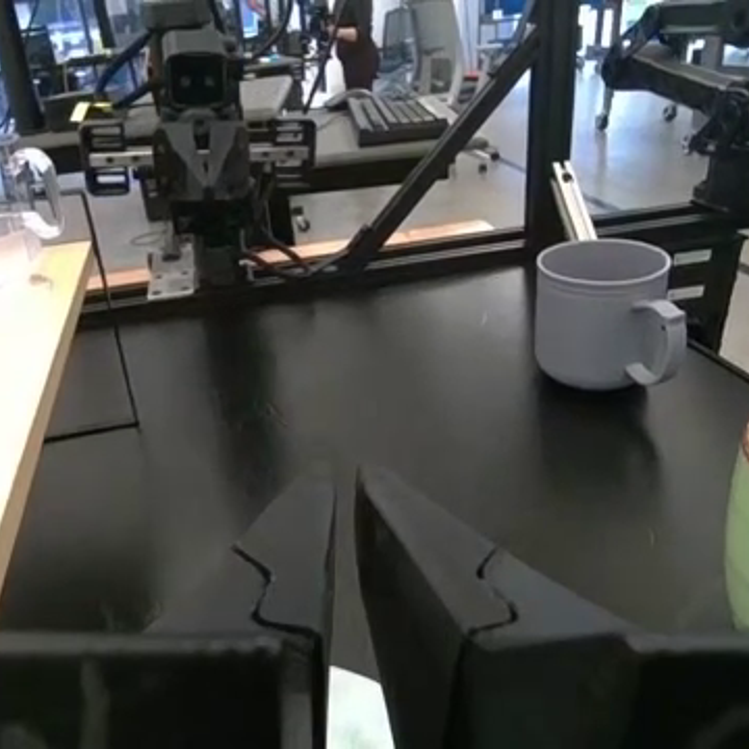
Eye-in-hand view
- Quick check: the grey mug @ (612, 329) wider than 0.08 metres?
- Yes.
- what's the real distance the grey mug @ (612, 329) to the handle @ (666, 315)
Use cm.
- It's about 3.7 centimetres.
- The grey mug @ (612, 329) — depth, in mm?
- About 450 millimetres from the camera.
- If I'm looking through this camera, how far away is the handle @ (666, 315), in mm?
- Looks like 419 millimetres.
